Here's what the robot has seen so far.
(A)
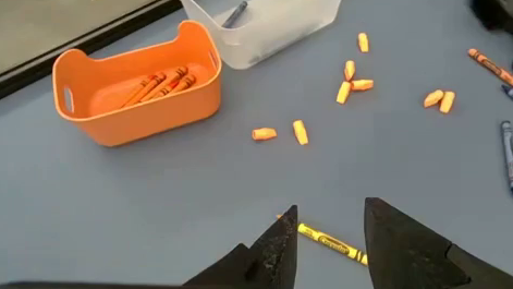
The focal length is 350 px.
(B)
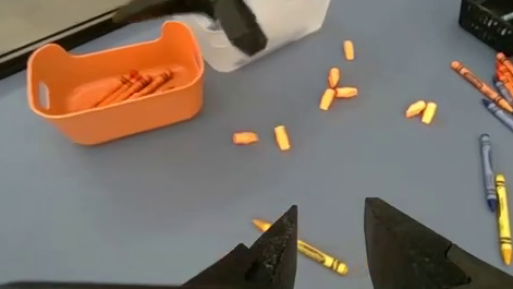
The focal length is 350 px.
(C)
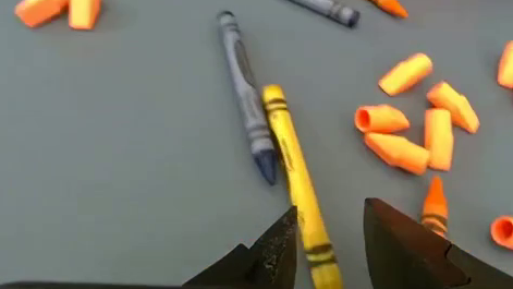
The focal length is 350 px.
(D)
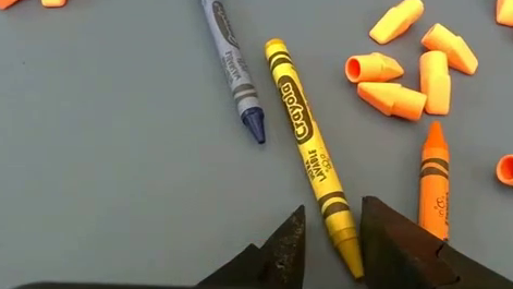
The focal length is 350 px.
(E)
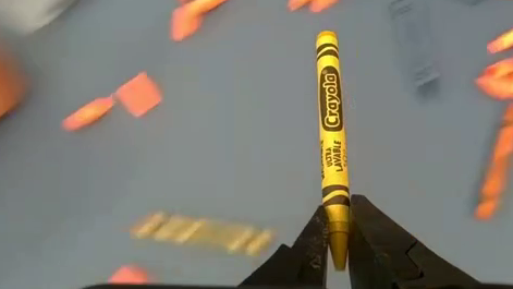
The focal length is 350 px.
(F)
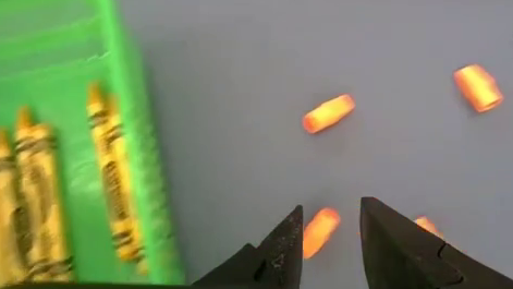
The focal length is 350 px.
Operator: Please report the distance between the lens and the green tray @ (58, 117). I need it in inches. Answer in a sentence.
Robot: I'd estimate 7.7 inches.
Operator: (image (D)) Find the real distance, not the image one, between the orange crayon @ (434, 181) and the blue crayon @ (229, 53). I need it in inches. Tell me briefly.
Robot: Around 3.4 inches, point to point.
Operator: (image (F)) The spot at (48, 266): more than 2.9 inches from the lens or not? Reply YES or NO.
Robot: YES
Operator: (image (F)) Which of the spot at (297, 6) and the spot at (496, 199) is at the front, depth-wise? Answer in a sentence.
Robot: Pretty sure it's the spot at (496, 199).
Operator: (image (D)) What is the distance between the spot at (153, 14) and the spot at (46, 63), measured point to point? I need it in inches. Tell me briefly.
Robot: Best guess: 1.8 inches.
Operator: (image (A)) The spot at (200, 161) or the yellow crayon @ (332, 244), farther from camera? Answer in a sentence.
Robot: It's the spot at (200, 161).
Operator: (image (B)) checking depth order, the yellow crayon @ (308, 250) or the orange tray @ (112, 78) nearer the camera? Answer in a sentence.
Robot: The nearer one is the yellow crayon.
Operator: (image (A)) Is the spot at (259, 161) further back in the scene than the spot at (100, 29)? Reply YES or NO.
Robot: NO
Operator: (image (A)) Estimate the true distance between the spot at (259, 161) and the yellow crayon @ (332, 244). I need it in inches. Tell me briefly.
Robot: Looks like 4.4 inches.
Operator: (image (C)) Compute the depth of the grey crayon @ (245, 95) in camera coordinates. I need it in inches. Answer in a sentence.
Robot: I'd estimate 5.6 inches.
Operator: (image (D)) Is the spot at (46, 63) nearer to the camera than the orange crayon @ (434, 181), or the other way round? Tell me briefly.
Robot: Looks like the orange crayon @ (434, 181).
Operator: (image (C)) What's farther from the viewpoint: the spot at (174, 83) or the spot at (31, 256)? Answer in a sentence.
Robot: The farther one is the spot at (174, 83).
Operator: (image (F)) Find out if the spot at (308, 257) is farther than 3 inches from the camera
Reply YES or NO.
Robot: YES
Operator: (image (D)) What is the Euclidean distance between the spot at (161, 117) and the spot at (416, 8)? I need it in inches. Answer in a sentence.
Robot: They're about 4.5 inches apart.
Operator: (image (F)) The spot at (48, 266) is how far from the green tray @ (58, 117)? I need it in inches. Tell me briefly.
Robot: About 3.0 inches apart.
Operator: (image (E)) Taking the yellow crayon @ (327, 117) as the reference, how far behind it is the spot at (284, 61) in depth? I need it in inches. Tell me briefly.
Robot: About 6.5 inches further away.
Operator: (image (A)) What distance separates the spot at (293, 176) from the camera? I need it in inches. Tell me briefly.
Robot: 13.6 inches from the camera.
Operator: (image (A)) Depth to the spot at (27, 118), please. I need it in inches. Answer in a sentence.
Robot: Its depth is about 16.2 inches.
